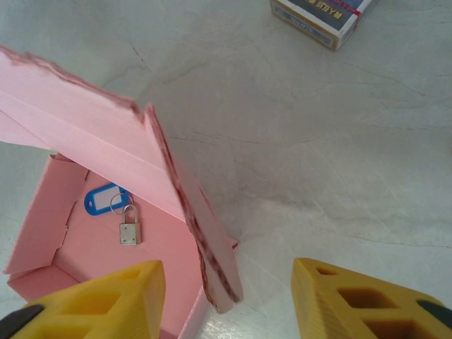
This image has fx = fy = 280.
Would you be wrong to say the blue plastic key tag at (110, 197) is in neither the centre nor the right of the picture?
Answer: No
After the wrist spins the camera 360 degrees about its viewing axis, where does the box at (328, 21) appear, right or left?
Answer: Right
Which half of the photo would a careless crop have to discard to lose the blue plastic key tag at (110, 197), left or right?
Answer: Left
